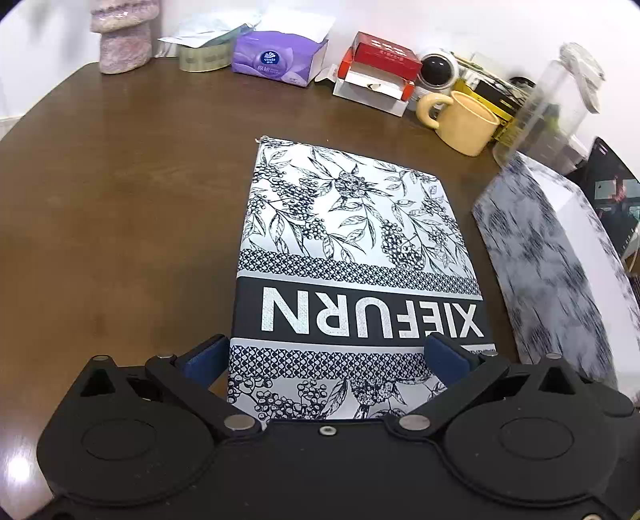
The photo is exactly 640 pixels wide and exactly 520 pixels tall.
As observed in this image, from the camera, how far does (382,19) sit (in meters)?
0.37

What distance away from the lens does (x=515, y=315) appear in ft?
0.81

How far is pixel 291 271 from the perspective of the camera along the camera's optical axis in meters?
0.14

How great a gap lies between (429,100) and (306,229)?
1.146 ft

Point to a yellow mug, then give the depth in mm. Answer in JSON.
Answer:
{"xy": [464, 119], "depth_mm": 373}

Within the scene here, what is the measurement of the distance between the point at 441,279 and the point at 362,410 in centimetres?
9.2

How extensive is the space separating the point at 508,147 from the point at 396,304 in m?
0.43

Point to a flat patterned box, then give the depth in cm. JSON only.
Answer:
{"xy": [352, 256], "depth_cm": 16.1}

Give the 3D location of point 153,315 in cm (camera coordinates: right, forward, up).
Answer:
(-12.1, 18.0, -3.6)

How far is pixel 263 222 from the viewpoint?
15.6 centimetres

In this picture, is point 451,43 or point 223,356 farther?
point 451,43

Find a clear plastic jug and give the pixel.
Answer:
(556, 107)

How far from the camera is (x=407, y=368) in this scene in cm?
13.6

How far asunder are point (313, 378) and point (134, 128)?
338 millimetres

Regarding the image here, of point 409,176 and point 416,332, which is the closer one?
point 416,332

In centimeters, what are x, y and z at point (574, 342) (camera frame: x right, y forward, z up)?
(19.9, 17.3, -6.4)

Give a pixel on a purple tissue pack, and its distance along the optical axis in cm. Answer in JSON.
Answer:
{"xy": [276, 57], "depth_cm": 35.6}

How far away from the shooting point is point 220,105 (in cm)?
32.7

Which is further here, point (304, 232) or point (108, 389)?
point (304, 232)

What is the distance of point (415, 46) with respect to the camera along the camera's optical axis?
1.327 feet

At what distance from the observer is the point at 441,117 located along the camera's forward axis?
0.41 metres

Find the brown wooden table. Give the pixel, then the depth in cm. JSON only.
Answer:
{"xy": [119, 208], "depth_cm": 21.5}
